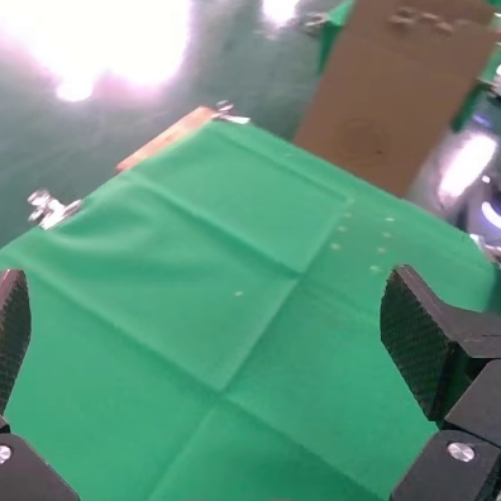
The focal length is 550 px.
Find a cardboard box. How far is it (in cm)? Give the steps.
Pixel: (415, 43)
Opposite edges: (337, 41), (461, 104)
Apparent size = sqrt((461 - 337)**2 + (104 - 41)**2) = 139 px
Actual size ~ 41.4 cm
Distance = focal length * actual size / apparent size = 550 * 41.4 / 139 = 163.8 cm
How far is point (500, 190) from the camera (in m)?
2.142
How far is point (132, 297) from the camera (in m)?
0.722
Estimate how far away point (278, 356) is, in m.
0.710
